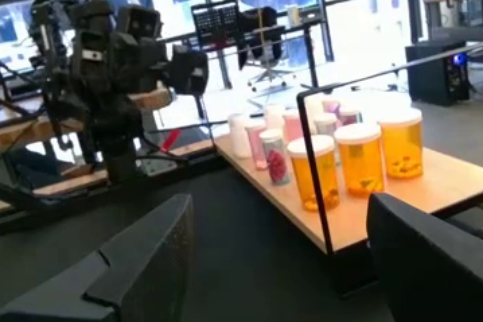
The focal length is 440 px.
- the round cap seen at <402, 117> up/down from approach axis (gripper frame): 77 mm down.
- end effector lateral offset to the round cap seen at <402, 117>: 144 mm right.
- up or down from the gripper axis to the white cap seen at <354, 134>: Down.
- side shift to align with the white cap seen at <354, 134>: 92 mm right.
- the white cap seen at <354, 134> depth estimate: 431 mm.
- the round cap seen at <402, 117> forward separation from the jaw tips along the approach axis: 327 mm.
